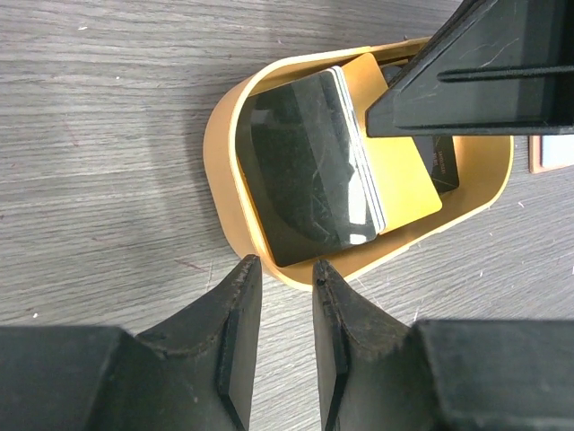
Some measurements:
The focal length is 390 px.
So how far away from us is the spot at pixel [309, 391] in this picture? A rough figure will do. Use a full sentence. The camera sees the spot at pixel [309, 391] at a depth of 0.23 meters.
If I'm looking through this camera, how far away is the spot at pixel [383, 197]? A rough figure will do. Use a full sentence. The spot at pixel [383, 197] has a depth from the camera of 0.18 meters.
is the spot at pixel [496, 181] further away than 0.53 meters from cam No
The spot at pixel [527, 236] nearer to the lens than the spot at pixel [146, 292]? No
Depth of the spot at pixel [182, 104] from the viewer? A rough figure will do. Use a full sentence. The spot at pixel [182, 104] is at a depth of 0.18 meters.
